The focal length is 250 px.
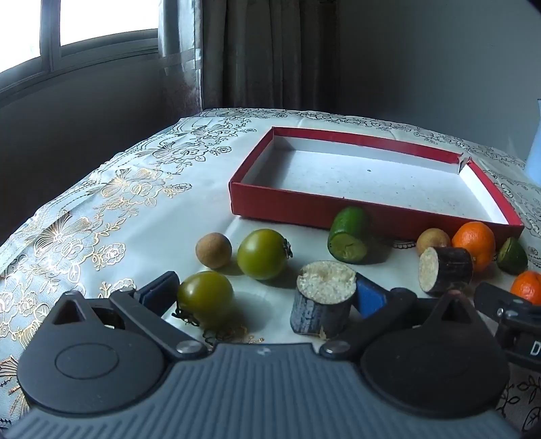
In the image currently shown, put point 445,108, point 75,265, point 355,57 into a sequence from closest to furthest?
point 75,265, point 445,108, point 355,57

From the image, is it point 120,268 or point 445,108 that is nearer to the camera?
point 120,268

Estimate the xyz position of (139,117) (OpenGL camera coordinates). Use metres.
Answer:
(-0.396, 0.311, -0.694)

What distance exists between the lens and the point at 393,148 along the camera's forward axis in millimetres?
326

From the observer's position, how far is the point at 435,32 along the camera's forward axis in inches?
27.92

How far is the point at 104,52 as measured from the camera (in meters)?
0.513

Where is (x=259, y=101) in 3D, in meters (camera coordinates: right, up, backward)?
(-0.014, 0.389, -0.808)

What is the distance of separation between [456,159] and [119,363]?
1.469 ft

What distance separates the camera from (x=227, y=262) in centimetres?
18.6

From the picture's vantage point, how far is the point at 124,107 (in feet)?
2.112

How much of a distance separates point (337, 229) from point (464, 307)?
0.388ft

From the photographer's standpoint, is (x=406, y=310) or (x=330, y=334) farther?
(x=330, y=334)

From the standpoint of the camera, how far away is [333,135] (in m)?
0.343

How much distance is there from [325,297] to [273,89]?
87.0 centimetres

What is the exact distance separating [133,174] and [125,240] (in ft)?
0.444

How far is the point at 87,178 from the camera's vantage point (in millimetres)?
315

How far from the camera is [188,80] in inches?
25.00

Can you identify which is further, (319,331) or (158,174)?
(158,174)

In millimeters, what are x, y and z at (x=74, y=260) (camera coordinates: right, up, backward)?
(-177, -43, -186)

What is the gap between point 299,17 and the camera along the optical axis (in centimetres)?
73.0

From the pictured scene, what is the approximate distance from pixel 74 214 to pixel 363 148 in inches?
15.42

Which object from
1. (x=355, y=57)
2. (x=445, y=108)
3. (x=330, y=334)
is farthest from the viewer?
(x=355, y=57)

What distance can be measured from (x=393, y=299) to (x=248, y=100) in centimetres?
78.2
